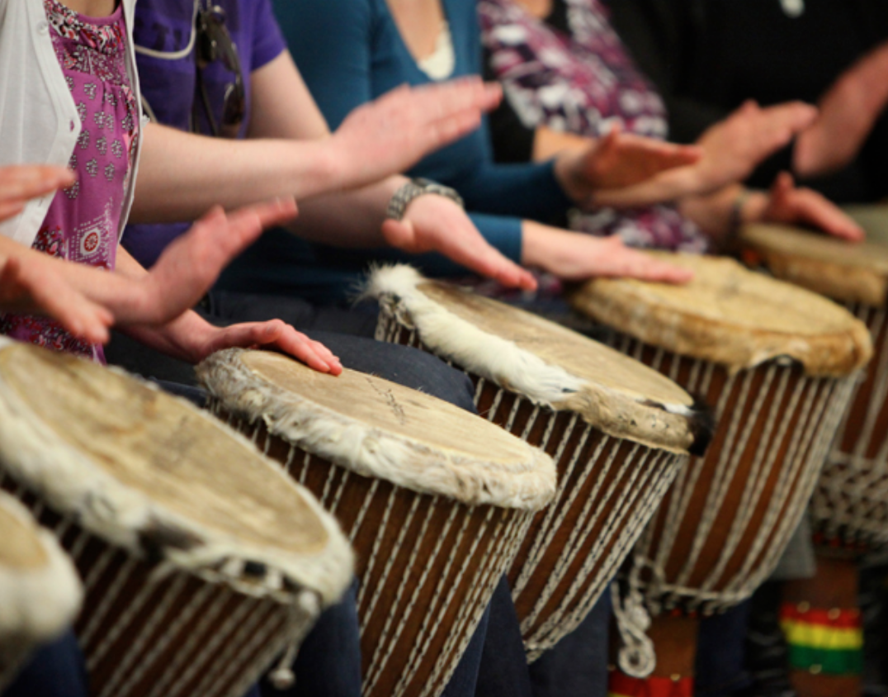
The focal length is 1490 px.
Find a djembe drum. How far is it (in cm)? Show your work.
Pixel: (749, 450)
Endpoints: (682, 688), (757, 276)
Apparent size = √((757 − 682)² + (688 − 276)²) = 419 px
Actual size ≈ 45.0 cm
Depth = focal length × actual size / apparent size = 1490 × 45.0 / 419 = 160.0 cm
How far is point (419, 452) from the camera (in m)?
1.091
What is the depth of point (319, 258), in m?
1.731
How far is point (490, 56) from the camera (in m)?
2.100
